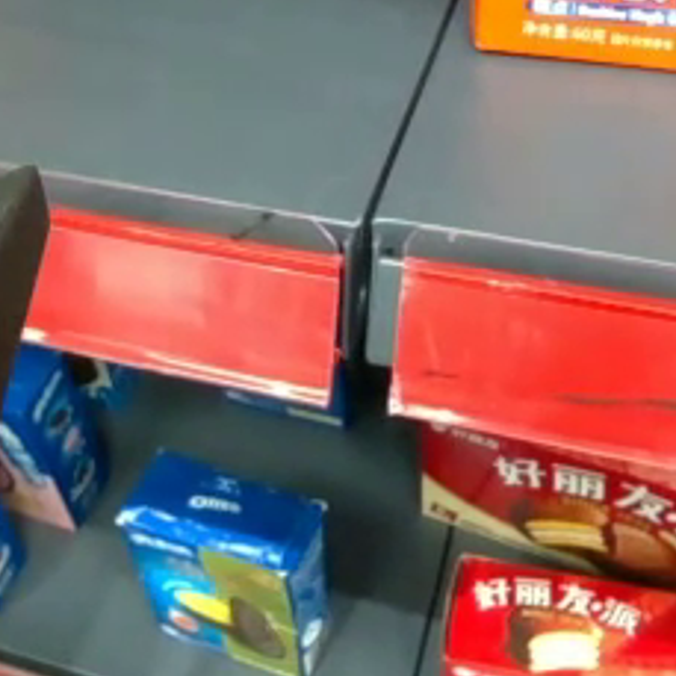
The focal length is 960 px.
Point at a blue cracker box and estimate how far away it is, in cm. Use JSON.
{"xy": [222, 532], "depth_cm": 49.8}
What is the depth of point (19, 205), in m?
0.111
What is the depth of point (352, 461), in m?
0.669
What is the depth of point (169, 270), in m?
0.254
